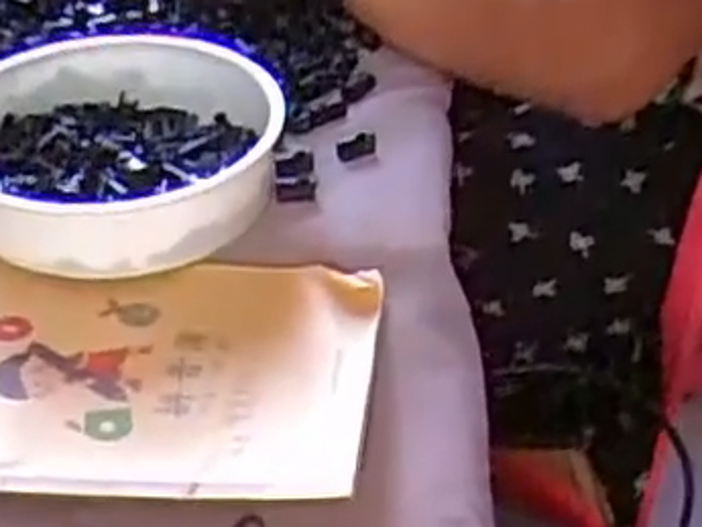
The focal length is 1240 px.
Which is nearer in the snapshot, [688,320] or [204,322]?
[204,322]

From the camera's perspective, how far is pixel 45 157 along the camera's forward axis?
2.025 ft

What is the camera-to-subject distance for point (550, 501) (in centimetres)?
73.1

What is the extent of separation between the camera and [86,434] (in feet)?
1.60

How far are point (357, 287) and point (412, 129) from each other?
0.15 meters

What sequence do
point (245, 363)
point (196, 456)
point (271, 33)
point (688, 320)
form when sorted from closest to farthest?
point (196, 456)
point (245, 363)
point (271, 33)
point (688, 320)

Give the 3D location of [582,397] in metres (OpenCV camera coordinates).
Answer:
(0.157, 0.091, 0.840)

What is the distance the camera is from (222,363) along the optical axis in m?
0.52

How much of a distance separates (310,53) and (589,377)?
0.963 feet

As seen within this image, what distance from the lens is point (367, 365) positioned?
518 mm

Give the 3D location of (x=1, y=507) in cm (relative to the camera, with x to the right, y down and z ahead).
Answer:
(-13.2, 9.2, 46.1)

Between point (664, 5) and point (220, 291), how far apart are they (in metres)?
0.31

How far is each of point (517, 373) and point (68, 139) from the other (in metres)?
0.36

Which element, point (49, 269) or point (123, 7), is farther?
point (123, 7)

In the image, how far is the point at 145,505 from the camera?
465mm

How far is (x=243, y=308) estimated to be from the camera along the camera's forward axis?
551 mm

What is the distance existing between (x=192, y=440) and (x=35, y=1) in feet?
1.29

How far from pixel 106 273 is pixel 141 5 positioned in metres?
0.25

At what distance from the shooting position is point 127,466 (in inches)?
18.33

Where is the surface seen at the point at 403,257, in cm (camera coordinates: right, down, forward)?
(2.5, -0.3, 58.0)

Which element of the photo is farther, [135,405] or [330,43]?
[330,43]

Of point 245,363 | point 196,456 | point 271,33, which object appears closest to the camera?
point 196,456

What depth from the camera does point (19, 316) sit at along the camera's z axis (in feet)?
1.80
